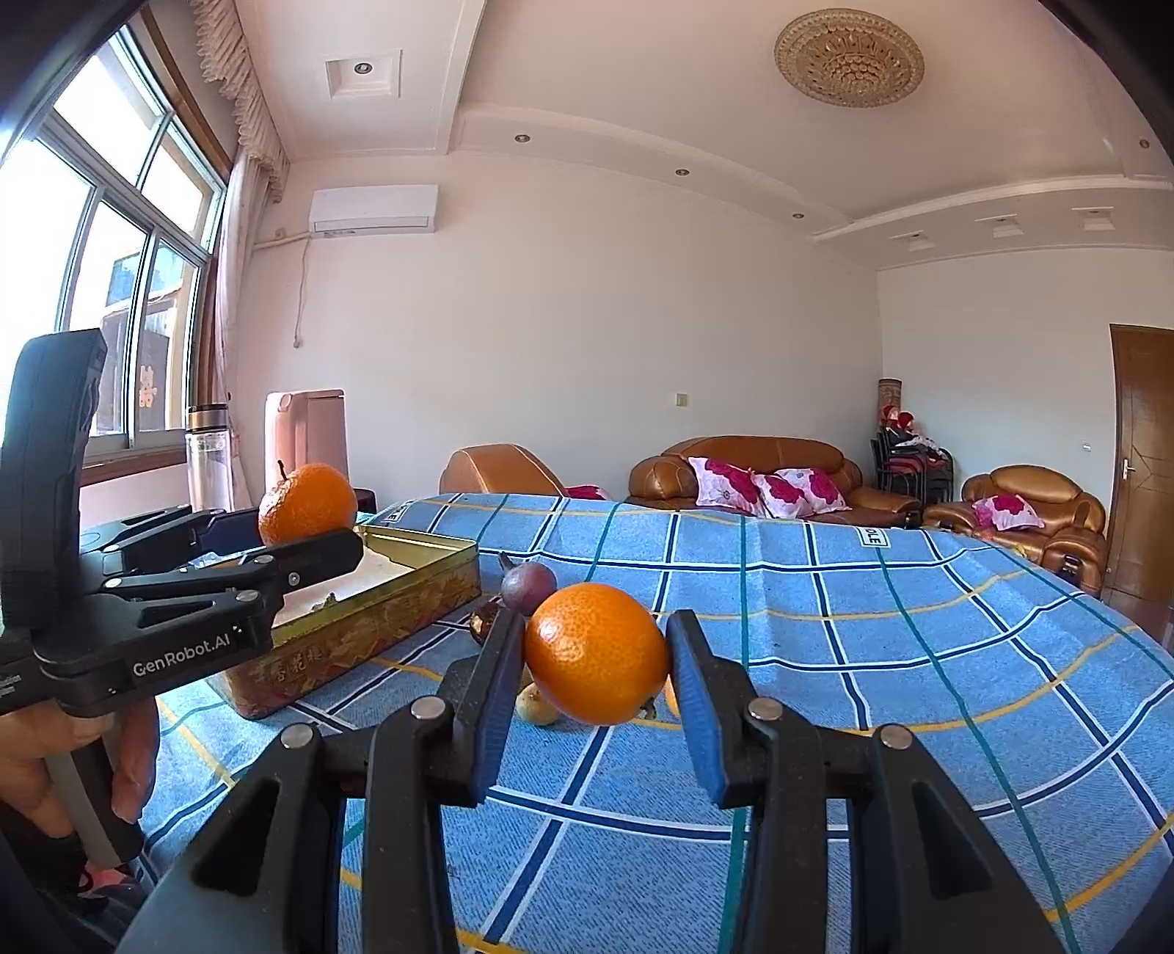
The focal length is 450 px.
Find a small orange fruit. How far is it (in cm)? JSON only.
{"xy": [596, 654], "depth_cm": 10.3}
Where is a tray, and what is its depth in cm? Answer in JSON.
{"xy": [315, 647], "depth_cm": 24.9}
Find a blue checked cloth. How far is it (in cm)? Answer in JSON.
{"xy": [621, 872], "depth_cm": 13.3}
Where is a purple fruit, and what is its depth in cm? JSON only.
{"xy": [527, 584], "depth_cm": 37.9}
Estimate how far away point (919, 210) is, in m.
2.279
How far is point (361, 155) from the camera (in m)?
1.925
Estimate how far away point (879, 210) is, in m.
2.612
